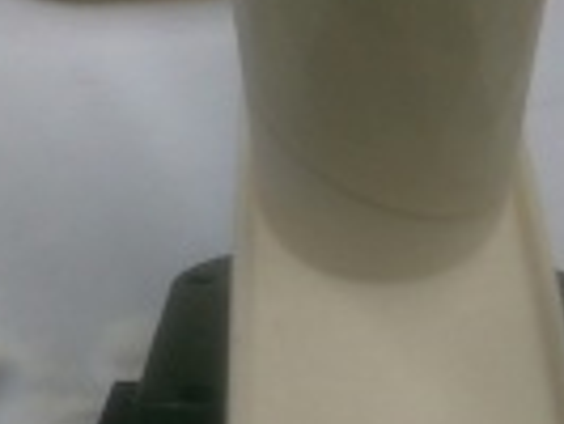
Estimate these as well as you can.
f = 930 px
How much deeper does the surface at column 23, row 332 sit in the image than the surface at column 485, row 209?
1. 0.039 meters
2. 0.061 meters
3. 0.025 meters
2
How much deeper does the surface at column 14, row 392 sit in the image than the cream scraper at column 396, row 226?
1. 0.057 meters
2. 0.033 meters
1
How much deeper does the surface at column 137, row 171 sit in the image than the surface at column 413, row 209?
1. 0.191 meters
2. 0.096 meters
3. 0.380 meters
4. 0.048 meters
2
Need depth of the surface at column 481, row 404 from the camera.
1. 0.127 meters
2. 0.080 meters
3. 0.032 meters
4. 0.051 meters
2
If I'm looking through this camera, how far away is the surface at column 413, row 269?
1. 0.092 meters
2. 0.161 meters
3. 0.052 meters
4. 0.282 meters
1
